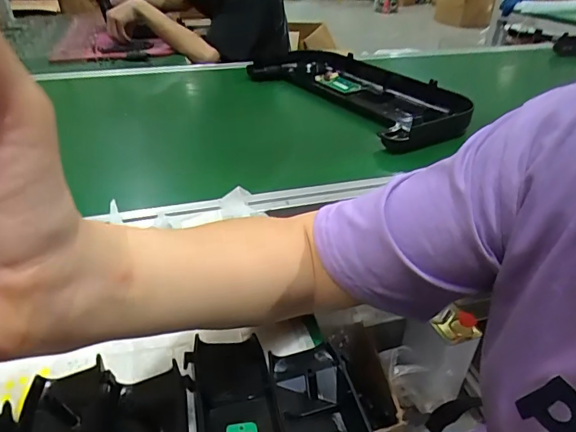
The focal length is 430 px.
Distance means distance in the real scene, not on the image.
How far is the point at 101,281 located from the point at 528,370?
22.7 centimetres

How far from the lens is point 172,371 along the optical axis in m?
0.30

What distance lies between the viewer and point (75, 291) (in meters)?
0.15

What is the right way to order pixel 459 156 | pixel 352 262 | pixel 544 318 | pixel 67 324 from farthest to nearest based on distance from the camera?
pixel 352 262
pixel 459 156
pixel 544 318
pixel 67 324

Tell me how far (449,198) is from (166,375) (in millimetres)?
223

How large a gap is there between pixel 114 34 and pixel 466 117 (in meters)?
0.96

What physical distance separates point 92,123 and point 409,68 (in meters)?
0.79

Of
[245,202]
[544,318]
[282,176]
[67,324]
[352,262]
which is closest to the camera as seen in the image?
[67,324]

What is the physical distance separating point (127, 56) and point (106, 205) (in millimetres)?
529

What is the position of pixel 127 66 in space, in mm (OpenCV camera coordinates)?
(-366, -339, 978)

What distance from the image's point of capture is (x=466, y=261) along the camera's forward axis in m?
0.26

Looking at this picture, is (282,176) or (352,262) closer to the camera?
(352,262)

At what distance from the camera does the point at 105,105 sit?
1.04 m

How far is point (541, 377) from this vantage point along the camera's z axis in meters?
0.23

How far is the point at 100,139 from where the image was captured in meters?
1.15

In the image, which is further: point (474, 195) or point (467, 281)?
point (467, 281)

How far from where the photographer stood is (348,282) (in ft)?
1.01

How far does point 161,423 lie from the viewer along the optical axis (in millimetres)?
274

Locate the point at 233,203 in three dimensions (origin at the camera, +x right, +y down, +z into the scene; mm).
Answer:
(-64, -15, 501)

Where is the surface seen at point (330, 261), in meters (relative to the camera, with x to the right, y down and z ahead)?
(0.030, 0.033, 0.306)

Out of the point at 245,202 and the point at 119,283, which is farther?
the point at 245,202

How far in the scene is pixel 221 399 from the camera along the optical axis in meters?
0.29

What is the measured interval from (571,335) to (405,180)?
131 millimetres
